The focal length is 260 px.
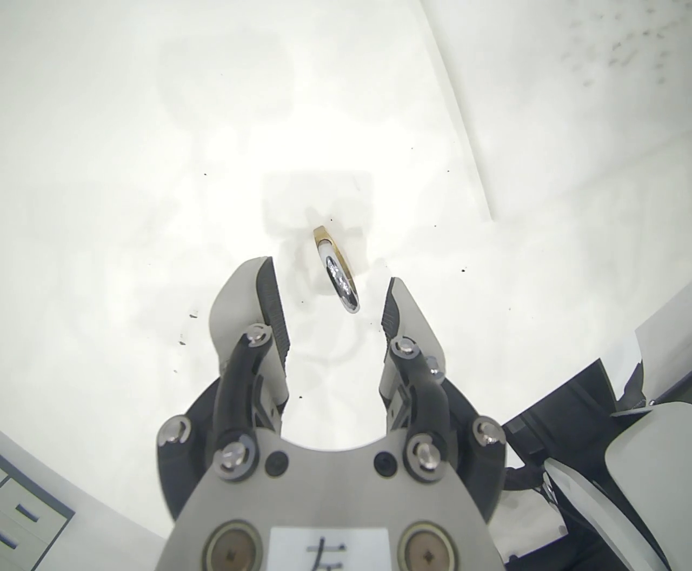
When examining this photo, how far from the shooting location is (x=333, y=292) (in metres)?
0.178

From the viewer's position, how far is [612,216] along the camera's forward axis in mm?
177

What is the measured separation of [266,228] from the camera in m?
0.160

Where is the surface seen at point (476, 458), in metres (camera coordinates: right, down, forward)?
(0.035, 0.044, 0.063)

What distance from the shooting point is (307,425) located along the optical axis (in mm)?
217

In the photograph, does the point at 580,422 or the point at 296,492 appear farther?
the point at 580,422

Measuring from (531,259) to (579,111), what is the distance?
0.323 ft

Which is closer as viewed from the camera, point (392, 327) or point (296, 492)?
point (296, 492)

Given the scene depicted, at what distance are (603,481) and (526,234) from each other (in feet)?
1.455

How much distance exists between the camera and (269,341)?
0.271 feet

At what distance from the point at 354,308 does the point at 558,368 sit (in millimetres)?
228

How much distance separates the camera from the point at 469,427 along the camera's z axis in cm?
6.9

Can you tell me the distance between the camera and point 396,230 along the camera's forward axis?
167 millimetres

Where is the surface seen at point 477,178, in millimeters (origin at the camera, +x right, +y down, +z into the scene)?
(89, -68, 160)

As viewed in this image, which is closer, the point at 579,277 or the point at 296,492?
the point at 296,492

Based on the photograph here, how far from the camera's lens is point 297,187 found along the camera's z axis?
0.154m

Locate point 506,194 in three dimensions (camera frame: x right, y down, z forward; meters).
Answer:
(0.111, -0.059, 0.165)

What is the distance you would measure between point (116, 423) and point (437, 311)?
270 millimetres

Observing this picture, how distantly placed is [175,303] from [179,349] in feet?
0.119

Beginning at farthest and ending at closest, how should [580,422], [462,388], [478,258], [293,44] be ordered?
[580,422] → [462,388] → [478,258] → [293,44]

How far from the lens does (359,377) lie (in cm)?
20.4

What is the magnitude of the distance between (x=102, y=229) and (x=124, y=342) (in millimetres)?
79

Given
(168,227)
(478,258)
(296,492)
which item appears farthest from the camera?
(478,258)
